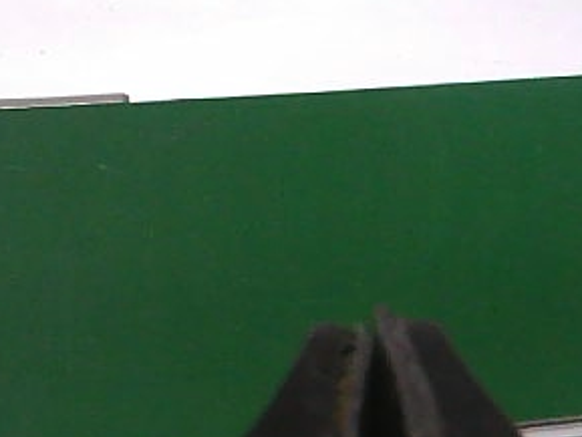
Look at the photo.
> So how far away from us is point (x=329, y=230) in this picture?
34.3cm
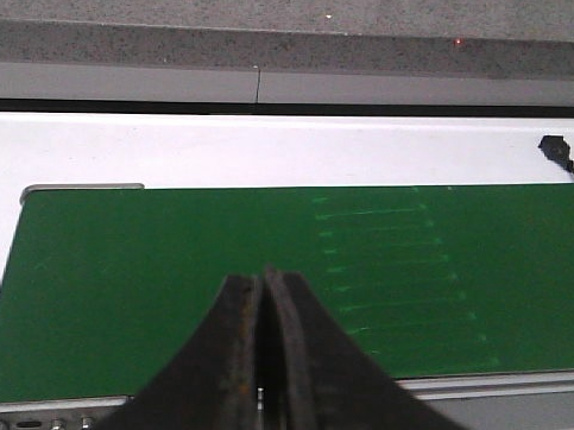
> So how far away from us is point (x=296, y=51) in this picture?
53.5cm
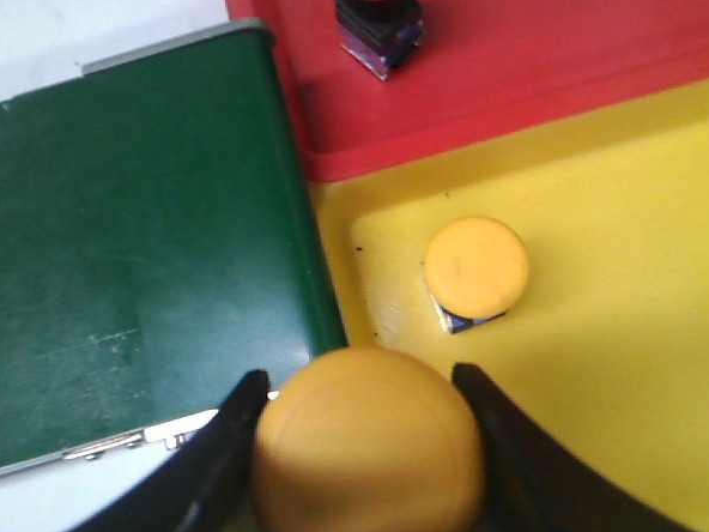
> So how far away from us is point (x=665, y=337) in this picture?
26.8cm
